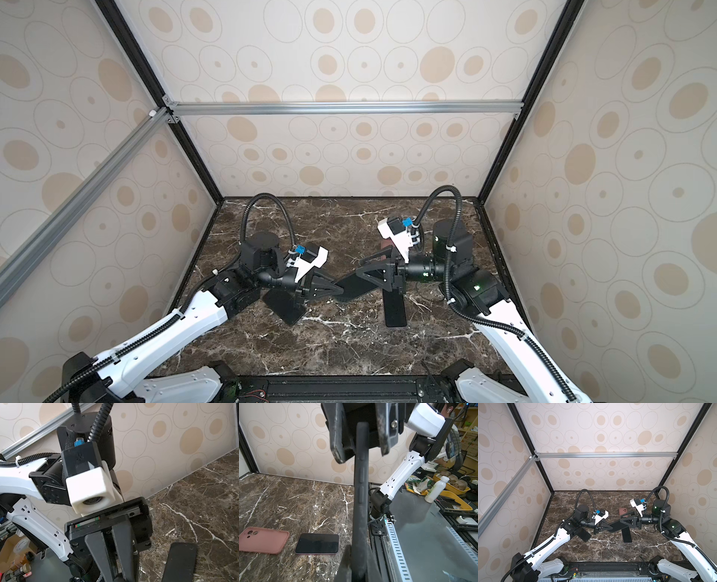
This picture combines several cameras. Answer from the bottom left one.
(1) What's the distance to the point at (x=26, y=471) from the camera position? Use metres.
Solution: 0.348
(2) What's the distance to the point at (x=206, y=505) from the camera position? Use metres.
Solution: 0.620
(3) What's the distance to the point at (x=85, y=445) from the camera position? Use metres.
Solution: 0.140
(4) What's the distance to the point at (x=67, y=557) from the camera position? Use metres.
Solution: 0.477
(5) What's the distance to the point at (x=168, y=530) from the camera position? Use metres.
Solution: 0.605
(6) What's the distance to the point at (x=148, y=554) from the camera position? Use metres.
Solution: 0.566
